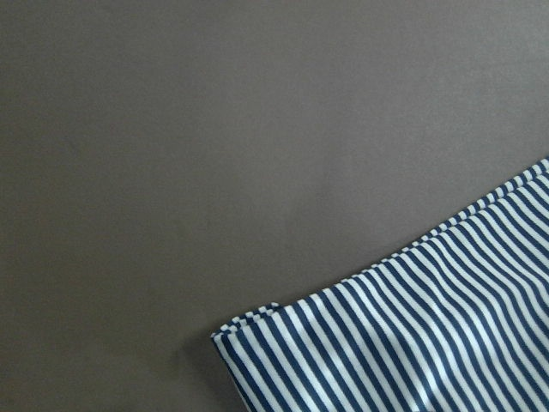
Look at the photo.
(1) I want to know how far the surface at <433, 198> is from the surface at <461, 15>. Answer in inches.
Solution: 4.0 in
(2) In this picture, how far from the camera is the surface at <397, 108>? Answer in inches.
Solution: 8.1 in
(3) Depth check: is the surface at <461, 15> in front of the surface at <202, 204> from the camera's point of view?
Solution: No
(4) Is the surface at <213, 289> less than 10 in out from the lens?
Solution: Yes
(5) If you measured straight from the surface at <397, 108> to the surface at <202, 204> with a ruler, what would you get? Answer in inches.
Solution: 4.3 in
(6) I want to know how far the surface at <472, 18> is from the camera. Answer in inches.
Solution: 8.5 in
